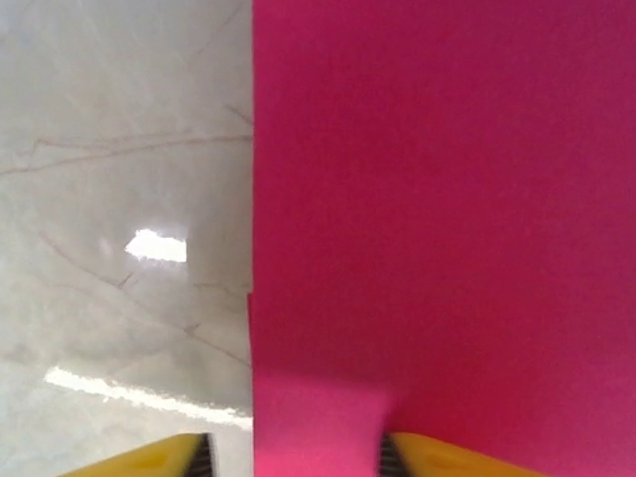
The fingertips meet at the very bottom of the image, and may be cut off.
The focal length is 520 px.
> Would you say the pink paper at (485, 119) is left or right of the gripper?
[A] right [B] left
[A] right
